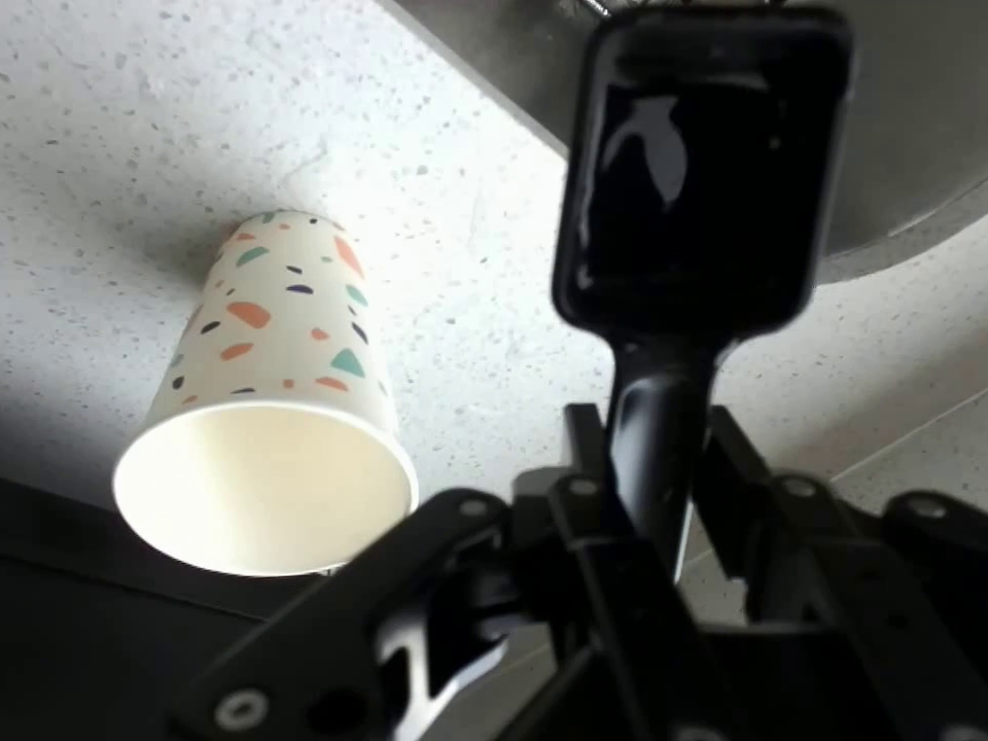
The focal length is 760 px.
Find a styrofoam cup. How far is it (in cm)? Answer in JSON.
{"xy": [285, 310], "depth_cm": 23.3}
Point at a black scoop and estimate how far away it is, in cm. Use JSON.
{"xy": [702, 207], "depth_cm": 13.0}
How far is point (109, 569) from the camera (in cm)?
29.0
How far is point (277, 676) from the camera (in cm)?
8.6
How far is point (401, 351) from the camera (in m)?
0.346
